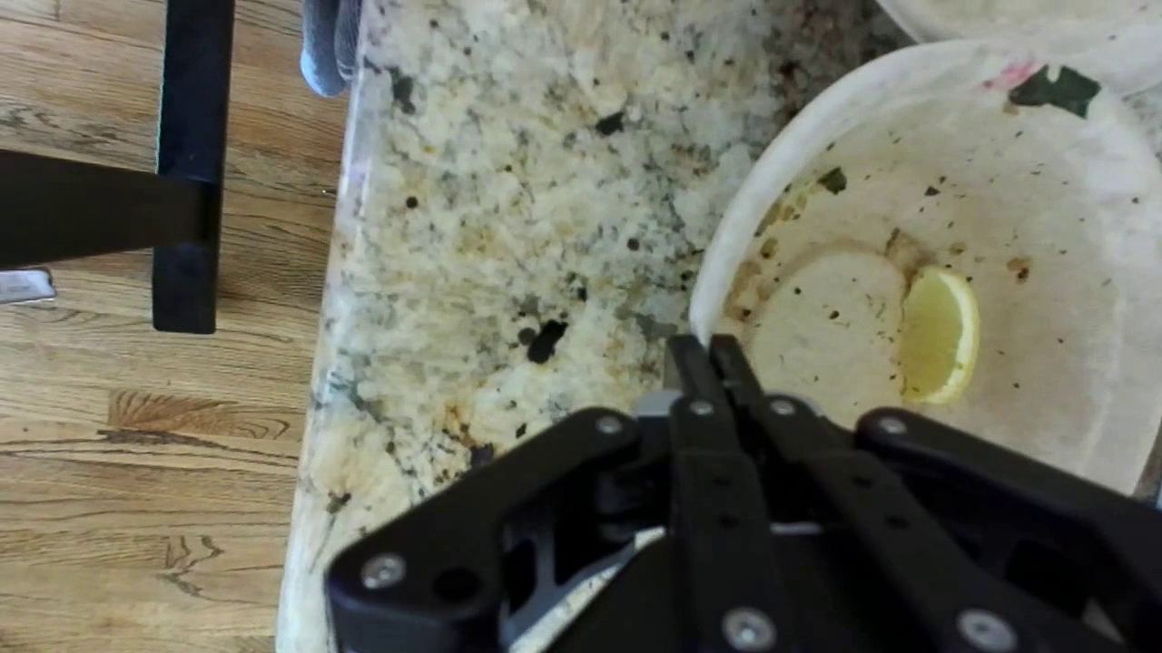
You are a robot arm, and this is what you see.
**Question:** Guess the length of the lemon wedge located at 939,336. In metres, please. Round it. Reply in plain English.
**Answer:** It measures roughly 0.05 m.

